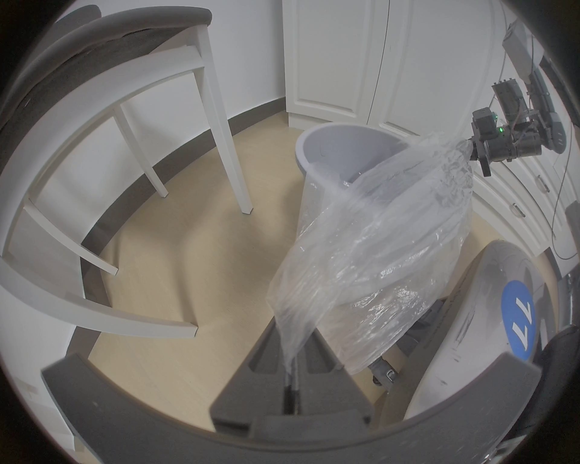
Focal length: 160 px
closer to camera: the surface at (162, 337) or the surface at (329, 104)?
The surface at (162, 337).
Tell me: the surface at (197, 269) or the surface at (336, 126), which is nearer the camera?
The surface at (336, 126).
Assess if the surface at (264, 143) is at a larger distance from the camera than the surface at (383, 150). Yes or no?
Yes.
